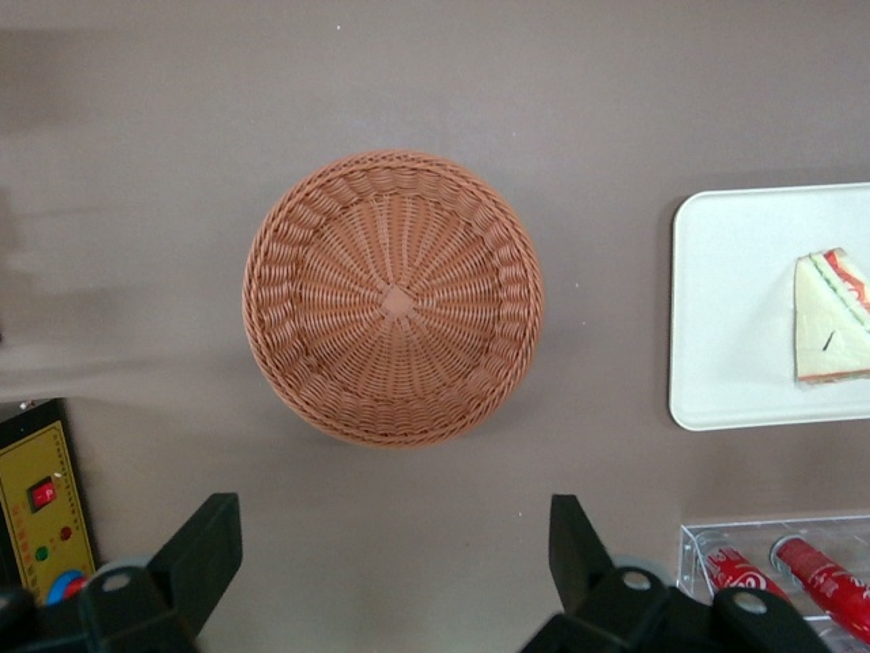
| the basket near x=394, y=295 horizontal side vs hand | Left. |
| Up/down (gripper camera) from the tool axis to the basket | Up. |
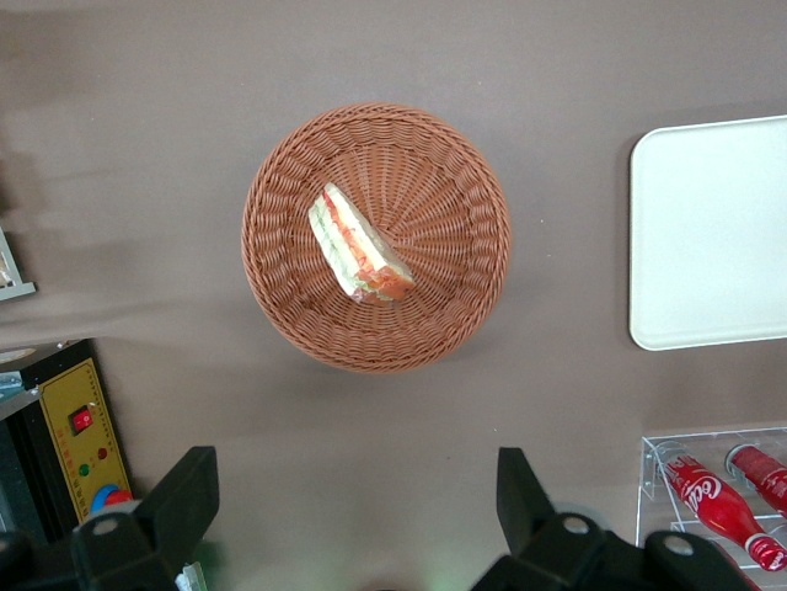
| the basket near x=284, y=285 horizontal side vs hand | Left. |
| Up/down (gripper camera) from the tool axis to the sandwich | Up. |
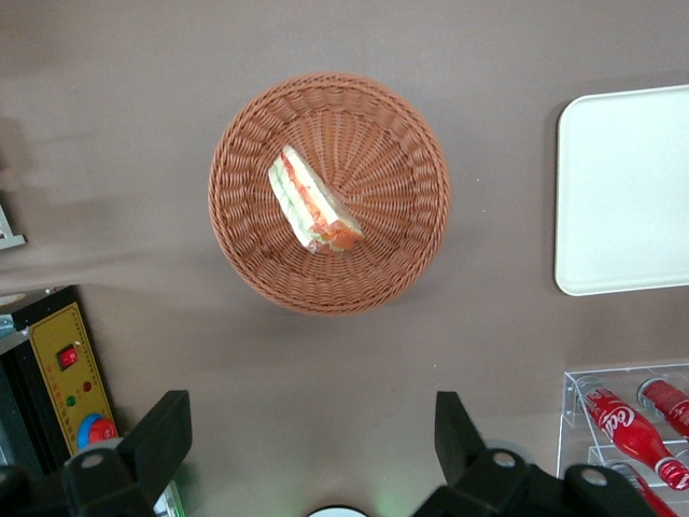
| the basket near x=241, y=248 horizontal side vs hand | Left. |
